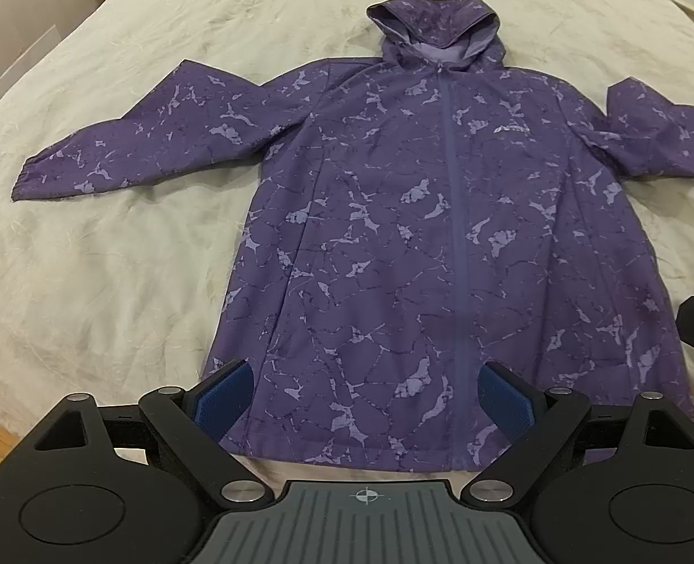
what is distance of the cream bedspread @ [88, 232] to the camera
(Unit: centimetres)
41.1 cm, roughly.

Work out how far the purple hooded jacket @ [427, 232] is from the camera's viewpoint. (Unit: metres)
Roughly 0.389 m from the viewpoint.

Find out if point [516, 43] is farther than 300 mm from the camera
yes

